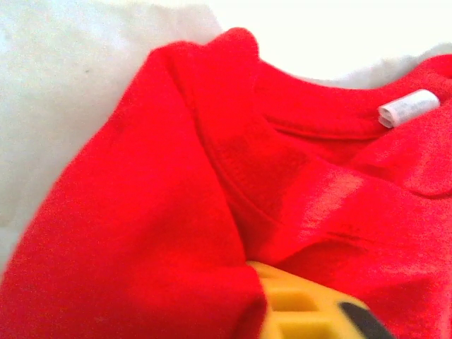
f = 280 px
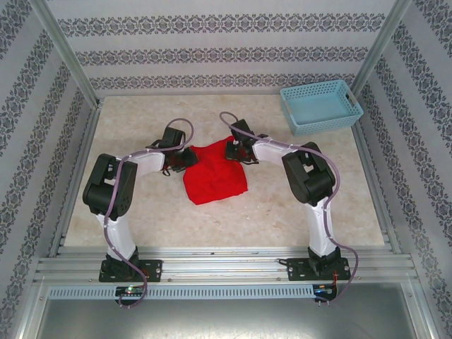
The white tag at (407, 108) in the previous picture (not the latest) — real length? ~2.8 cm
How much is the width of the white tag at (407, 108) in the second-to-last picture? ~1.0 cm
